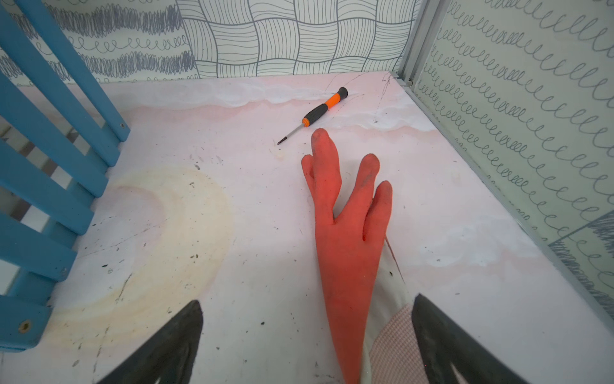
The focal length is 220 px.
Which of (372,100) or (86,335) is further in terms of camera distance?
(372,100)

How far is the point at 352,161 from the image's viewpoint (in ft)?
0.82

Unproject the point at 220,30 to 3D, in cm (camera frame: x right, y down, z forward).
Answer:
(-13.0, -23.0, 33.6)

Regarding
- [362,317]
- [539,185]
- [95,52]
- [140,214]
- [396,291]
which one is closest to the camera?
[362,317]

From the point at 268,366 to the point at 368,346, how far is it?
0.210 feet

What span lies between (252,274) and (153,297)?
0.07 meters

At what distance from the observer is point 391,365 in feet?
0.41

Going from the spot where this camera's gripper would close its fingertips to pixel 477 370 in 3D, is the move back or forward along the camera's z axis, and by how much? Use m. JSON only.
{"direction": "back", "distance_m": 0.036}

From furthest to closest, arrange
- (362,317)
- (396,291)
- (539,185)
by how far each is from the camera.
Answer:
1. (539,185)
2. (396,291)
3. (362,317)

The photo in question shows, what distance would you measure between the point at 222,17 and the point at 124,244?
0.32m

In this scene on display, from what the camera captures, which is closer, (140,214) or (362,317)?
(362,317)

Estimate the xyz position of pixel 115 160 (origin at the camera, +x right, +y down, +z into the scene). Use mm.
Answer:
(-203, -28, 231)

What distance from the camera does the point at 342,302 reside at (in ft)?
0.46

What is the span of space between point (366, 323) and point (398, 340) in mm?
25

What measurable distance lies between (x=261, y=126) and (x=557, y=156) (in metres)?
0.34

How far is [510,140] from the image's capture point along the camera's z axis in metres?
0.28

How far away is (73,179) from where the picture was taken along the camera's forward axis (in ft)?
0.61

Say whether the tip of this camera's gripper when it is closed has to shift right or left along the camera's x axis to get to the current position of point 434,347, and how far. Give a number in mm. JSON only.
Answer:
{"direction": "right", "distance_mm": 48}

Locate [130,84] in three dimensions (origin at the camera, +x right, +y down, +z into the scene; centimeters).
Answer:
(-26.5, -14.9, 32.7)

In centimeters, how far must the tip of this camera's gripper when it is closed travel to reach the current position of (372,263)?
7.2

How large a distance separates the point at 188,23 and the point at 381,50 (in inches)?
13.04

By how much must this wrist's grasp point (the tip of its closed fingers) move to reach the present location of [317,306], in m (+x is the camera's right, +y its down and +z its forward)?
(0.009, 0.030, 0.062)

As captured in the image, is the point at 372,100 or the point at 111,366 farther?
the point at 372,100

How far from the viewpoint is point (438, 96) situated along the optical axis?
38.8cm

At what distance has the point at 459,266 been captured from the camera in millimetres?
181

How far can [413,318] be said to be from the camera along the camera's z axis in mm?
94

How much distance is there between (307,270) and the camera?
0.566 feet
